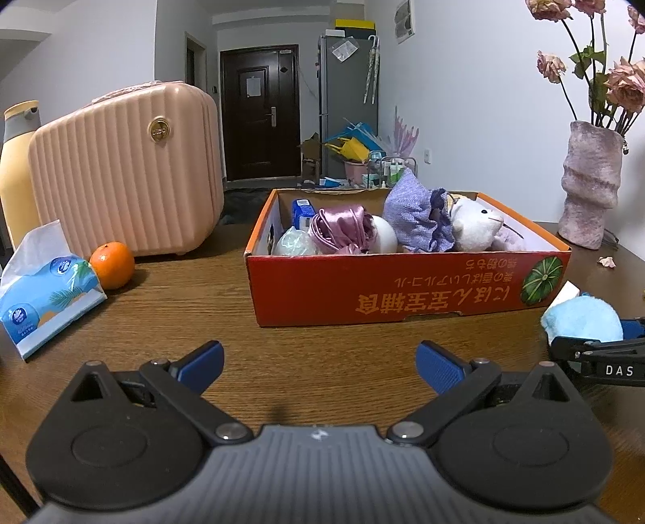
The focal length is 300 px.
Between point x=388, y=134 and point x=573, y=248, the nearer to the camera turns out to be point x=573, y=248.
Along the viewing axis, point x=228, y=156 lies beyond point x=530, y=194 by 348 centimeters.
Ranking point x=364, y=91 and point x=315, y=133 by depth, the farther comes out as point x=315, y=133.
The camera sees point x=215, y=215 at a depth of 41 centimeters.
